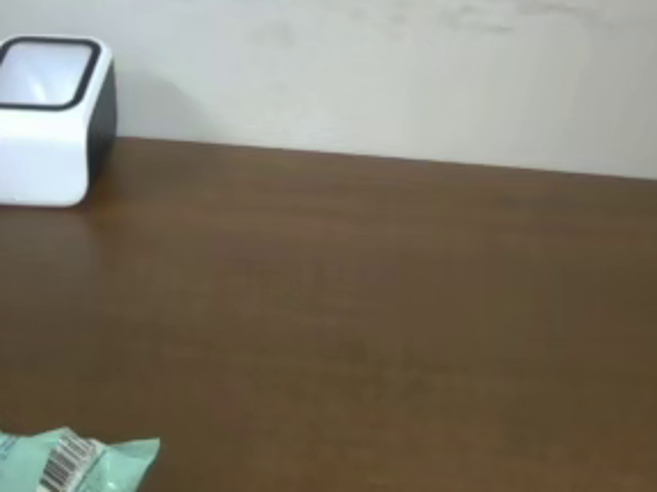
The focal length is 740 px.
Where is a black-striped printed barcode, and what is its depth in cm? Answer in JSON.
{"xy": [74, 452], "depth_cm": 26.8}
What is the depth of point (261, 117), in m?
0.631
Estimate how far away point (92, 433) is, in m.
0.337
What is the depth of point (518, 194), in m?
0.590
